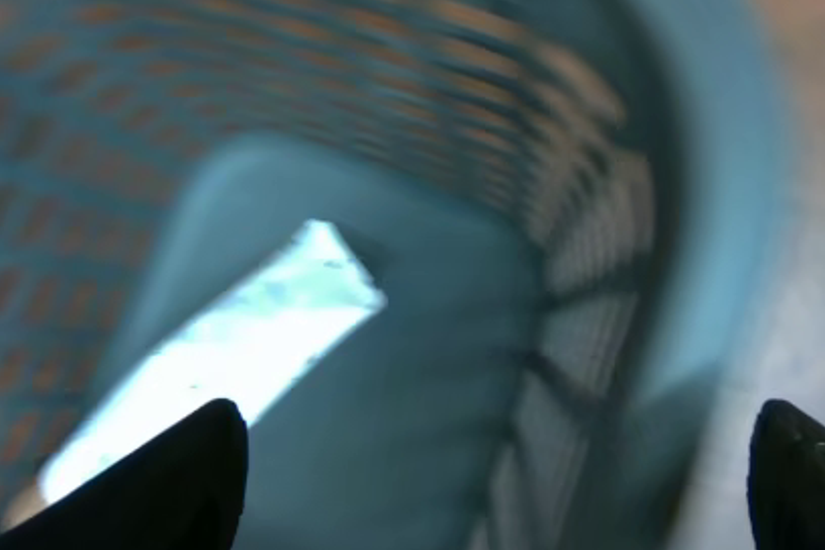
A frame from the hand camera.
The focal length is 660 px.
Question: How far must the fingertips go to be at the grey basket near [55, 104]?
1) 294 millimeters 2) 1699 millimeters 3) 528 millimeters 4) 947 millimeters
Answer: 1) 294 millimeters

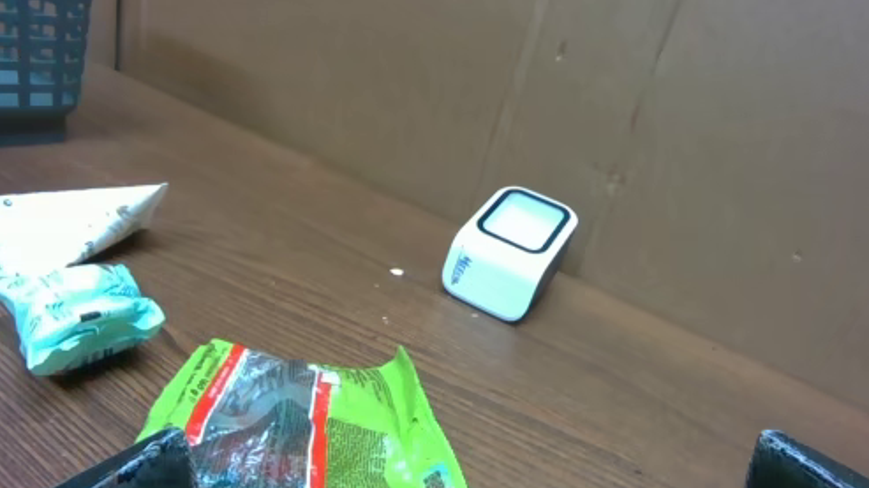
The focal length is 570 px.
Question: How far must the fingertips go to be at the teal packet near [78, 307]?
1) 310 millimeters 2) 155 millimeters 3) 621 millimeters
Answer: 1) 310 millimeters

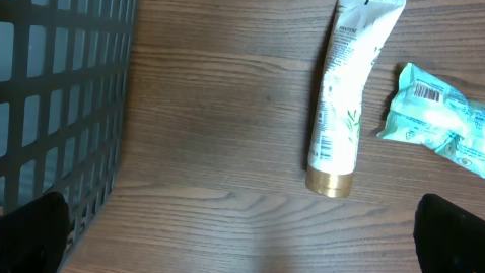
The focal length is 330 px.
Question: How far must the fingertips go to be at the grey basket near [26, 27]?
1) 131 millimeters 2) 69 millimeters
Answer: 1) 131 millimeters

